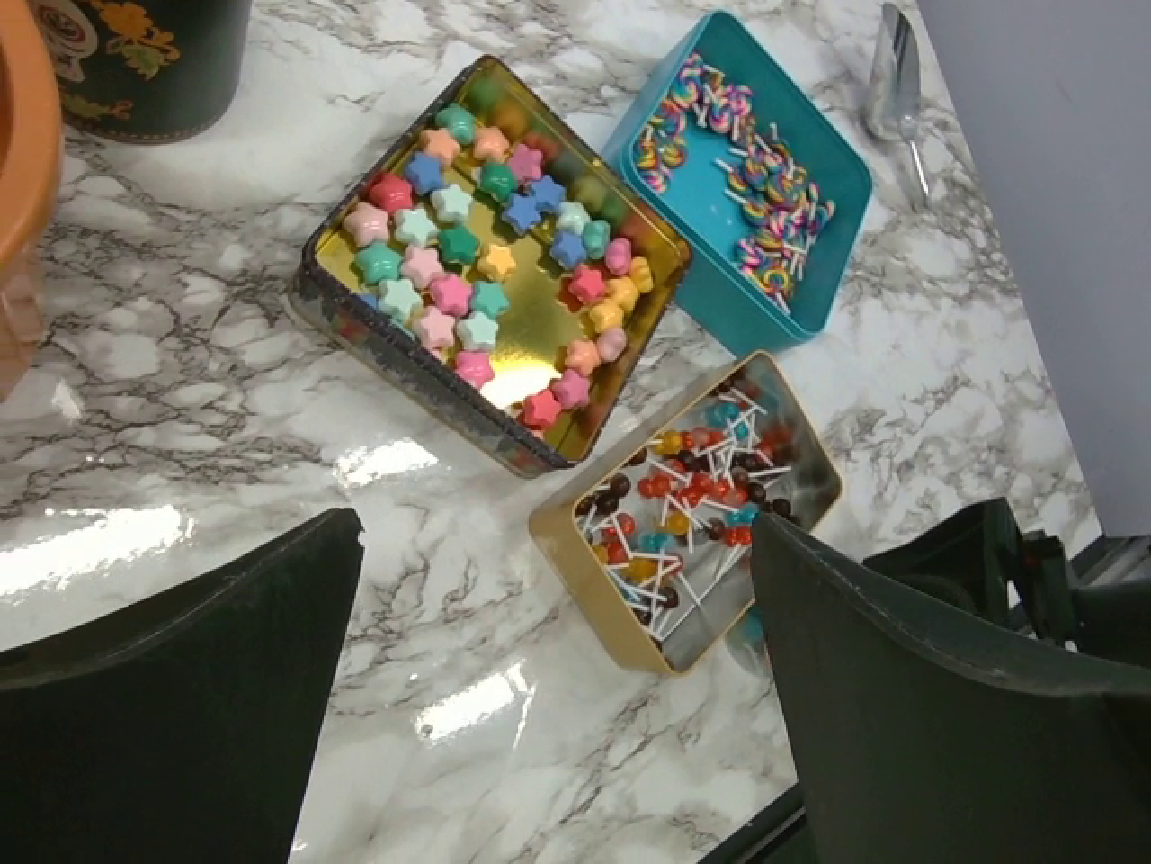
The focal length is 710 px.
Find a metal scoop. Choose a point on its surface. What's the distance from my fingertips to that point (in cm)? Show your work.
Where the fingertips would meet: pixel (550, 529), depth ≈ 14.9 cm
Metal scoop: pixel (892, 98), depth ≈ 62.7 cm
Ahead = object depth - fingertip depth = 62.7 - 14.9 = 47.8 cm
Right of the fingertips ≈ 28.7 cm
Down from the fingertips ≈ -32.6 cm
Straight-line distance = sqrt(ahead^2 + right^2 + down^2) = sqrt(47.8^2 + 28.7^2 + (-32.6)^2) = 64.6 cm
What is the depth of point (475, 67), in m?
0.382
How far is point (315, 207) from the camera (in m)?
0.374
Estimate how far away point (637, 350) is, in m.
0.404
